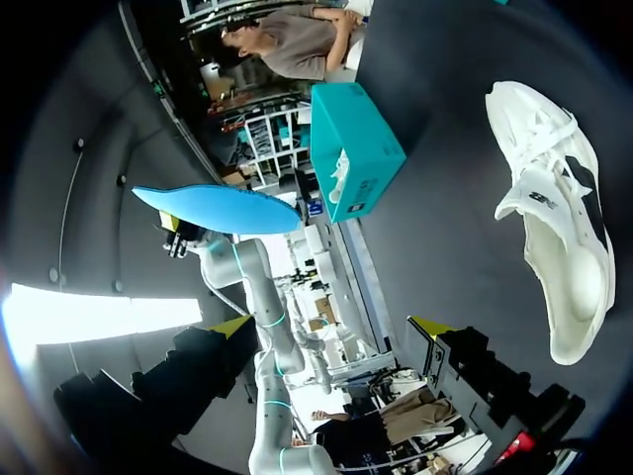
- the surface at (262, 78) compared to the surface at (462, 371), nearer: The surface at (462, 371)
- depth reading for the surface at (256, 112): 2673 mm
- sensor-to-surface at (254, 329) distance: 115 mm
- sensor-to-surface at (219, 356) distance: 71 mm
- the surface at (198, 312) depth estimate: 2119 mm
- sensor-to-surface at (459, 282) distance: 359 mm
